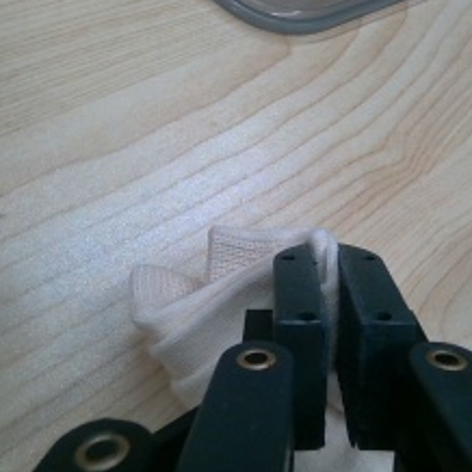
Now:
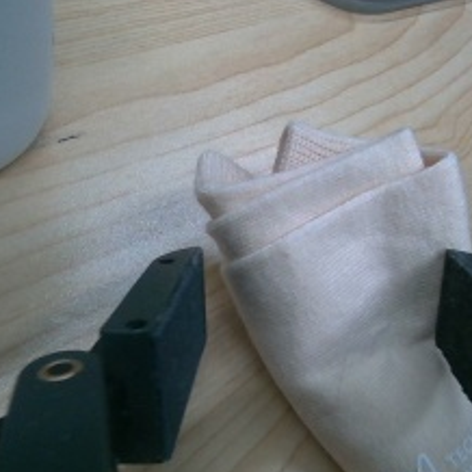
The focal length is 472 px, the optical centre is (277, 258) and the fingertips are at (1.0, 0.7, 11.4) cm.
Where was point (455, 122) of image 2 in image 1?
[405, 140]
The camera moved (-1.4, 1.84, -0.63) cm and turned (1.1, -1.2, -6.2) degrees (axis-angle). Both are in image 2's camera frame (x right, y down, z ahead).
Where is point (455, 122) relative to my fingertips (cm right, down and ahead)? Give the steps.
Same point in image 1: (405, 140)
Lens distortion: small
Corrected for the turn = (405, 140) rotated by (-1.1, 1.2, 6.2) degrees = (427, 164)
Shift in y = 164 − 122 = 42 px
Pixels from centre = 164 − 258 = -94 px
Depth = (focal length × move down − pixels from centre × move ahead) ÷ shift = (472 × 1.84 − (-94) × (-0.63)) ÷ 42 = (868.48 − 59.22) ÷ 42 = 809.26 ÷ 42 = 19.3 cm
Right of the camera = (x − centre x) × depth ÷ focal length = (455 − 277) × 19.3 ÷ 472 = 7.3 cm
Down from the camera = (y − centre y) × depth ÷ focal length = (122 − 258) × 19.3 ÷ 472 = -5.6 cm
Offset = (right, down, depth) − fingertips = (7.3, -5.6, 19.3) − (1.0, 0.7, 11.4) = (6.3, -6.3, 7.9) cm
Would the fingertips close on that exact spot? no
